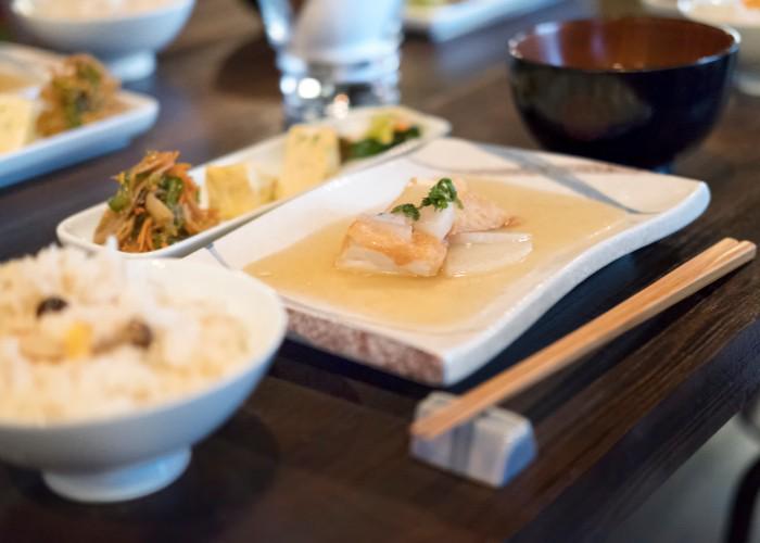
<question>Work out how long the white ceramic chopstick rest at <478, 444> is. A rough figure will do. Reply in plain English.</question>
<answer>My estimate is 45 mm.</answer>
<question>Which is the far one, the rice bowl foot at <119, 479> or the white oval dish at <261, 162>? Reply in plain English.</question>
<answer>The white oval dish is the farther one.</answer>
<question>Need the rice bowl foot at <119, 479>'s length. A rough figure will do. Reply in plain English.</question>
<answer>close to 50 mm</answer>
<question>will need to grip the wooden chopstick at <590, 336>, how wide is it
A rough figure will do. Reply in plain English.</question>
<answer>Maybe 9 mm.</answer>
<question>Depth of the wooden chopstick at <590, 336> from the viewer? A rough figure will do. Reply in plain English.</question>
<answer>About 620 mm.</answer>
